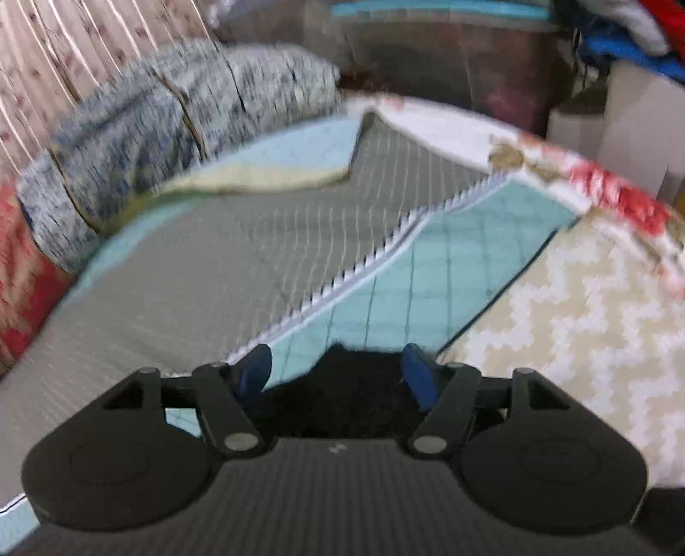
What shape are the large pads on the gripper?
They are round, like flat discs.
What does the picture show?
A black gripper is over a bed with patterned covers and a dark cloth item, with pillows and storage bins behind.
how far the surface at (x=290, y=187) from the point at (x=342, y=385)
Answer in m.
Around 0.227 m
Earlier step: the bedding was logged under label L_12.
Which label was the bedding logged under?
The bedding was logged under label L_12.
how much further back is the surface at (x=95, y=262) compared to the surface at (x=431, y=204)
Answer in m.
Around 0.097 m
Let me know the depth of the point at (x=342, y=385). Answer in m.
Around 0.189 m
